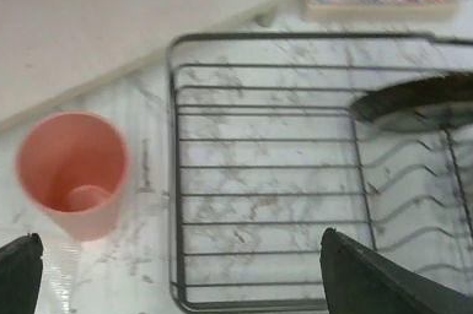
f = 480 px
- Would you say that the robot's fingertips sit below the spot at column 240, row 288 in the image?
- No.
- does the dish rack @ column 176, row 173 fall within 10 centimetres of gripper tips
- No.
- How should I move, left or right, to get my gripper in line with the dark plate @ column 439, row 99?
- Right.
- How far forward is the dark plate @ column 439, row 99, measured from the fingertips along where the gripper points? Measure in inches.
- 10 inches.
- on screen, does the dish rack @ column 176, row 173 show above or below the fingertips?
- Above.
